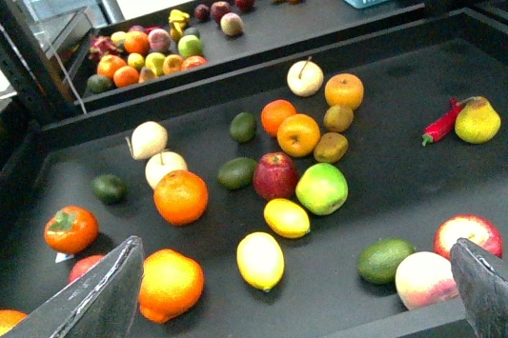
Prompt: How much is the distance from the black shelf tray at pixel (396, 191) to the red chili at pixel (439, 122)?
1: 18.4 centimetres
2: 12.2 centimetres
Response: 1

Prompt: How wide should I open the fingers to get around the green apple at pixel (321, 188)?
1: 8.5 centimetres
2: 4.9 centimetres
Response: 1

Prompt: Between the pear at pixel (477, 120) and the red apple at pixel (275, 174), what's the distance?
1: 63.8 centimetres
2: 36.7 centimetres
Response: 2

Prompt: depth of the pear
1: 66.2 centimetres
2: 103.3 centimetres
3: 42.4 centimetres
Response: 1

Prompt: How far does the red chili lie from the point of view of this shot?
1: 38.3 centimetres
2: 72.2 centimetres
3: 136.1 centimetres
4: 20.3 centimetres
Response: 2

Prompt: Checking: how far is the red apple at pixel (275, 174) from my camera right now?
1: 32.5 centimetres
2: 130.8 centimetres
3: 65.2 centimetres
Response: 3

